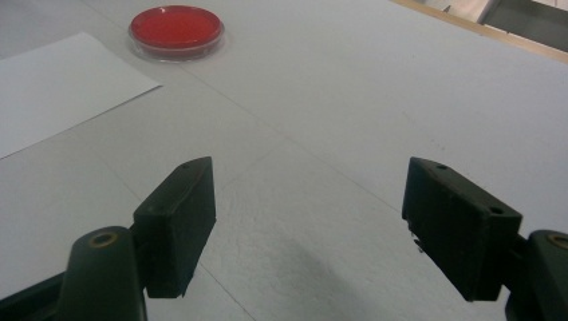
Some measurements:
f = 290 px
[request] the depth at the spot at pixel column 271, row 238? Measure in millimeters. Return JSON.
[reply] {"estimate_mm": 143}
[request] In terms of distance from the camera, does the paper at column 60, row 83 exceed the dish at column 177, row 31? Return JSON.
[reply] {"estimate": false}
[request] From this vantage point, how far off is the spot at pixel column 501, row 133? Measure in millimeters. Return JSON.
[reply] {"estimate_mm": 217}
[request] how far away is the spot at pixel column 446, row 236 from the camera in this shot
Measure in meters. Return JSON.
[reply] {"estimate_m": 0.079}
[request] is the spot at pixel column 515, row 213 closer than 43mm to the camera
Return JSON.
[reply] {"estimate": false}
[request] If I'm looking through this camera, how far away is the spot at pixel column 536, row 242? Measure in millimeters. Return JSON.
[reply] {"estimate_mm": 63}
